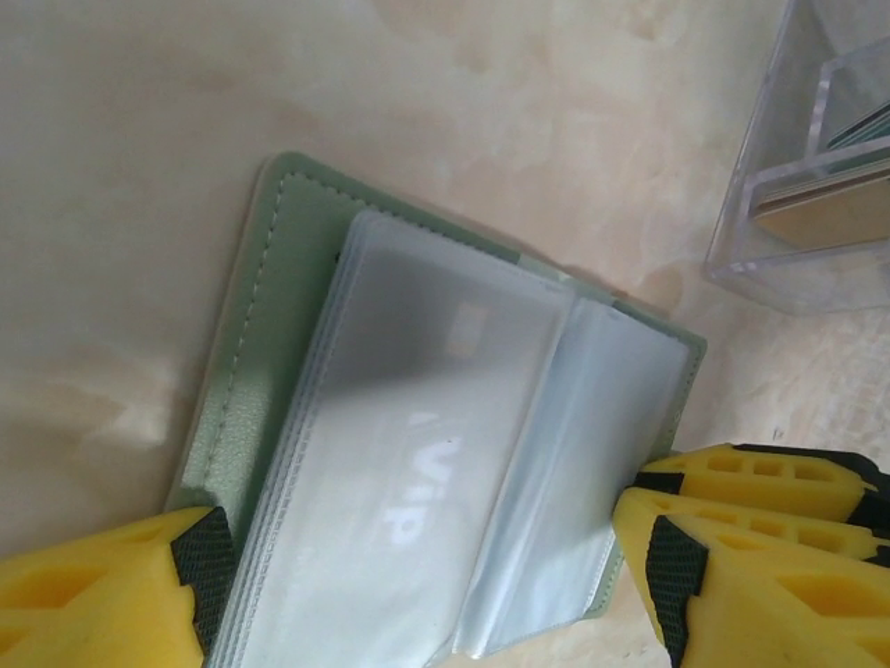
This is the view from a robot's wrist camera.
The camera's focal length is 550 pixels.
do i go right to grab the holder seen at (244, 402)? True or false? False
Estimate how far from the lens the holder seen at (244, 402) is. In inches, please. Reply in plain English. The holder seen at (244, 402) is at a depth of 3.7 in.
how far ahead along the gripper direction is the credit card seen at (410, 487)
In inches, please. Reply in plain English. Moving straight along its axis, the tool tip reaches the level of the credit card seen at (410, 487) after 0.7 in.
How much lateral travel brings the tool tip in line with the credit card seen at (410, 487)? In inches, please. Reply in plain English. Compared with the fingertips, the credit card seen at (410, 487) sits off to the side by 0.2 in to the left.
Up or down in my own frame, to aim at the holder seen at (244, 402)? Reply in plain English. In image space, the end effector points at the holder seen at (244, 402) after moving up.
